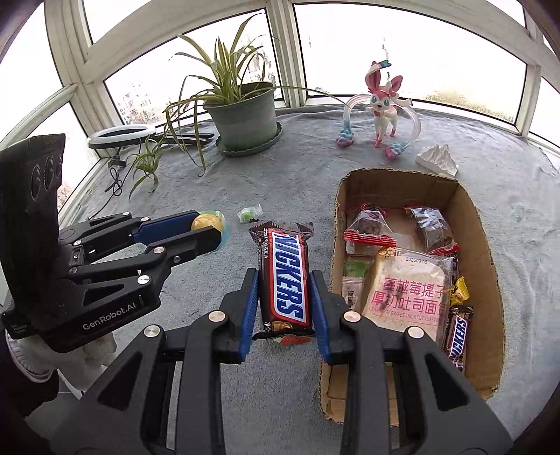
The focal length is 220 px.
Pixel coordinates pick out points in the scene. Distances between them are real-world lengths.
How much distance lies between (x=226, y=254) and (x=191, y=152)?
33.5 cm

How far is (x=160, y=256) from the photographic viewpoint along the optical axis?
110mm

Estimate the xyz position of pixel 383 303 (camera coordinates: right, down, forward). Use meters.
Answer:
(0.091, 0.074, 0.168)

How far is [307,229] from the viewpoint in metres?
0.141

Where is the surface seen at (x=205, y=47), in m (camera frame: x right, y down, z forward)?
(-0.208, -0.480, 0.425)

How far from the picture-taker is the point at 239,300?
90 mm

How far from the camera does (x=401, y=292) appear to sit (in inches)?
6.54

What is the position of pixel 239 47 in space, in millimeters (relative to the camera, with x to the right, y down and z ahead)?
(-109, -460, 426)

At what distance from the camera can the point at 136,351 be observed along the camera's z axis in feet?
0.171

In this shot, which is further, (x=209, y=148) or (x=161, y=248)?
(x=209, y=148)

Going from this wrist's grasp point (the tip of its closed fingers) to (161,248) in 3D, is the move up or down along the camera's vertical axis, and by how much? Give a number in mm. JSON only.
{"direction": "up", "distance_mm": 20}

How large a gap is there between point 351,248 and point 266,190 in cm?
16.8

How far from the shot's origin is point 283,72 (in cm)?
45.3

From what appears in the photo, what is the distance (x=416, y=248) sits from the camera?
225 millimetres

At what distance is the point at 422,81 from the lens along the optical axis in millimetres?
421

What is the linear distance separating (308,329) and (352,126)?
0.457 meters

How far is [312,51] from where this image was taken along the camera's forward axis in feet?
1.407

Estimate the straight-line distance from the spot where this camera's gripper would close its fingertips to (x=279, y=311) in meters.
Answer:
0.031

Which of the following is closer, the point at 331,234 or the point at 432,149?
the point at 331,234

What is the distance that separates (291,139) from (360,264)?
313 mm

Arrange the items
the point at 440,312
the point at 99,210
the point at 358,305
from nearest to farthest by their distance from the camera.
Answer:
the point at 440,312, the point at 358,305, the point at 99,210

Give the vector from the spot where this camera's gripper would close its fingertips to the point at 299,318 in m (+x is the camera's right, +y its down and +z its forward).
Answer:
(0.008, 0.012, -0.031)

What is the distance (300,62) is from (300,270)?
55.0 cm

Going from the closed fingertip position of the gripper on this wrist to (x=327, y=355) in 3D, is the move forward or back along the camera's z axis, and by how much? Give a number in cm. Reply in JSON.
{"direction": "back", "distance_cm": 6.4}

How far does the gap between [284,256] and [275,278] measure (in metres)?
0.014

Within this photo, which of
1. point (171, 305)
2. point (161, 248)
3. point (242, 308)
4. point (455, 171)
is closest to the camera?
point (242, 308)

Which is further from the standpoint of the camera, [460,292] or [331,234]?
[331,234]
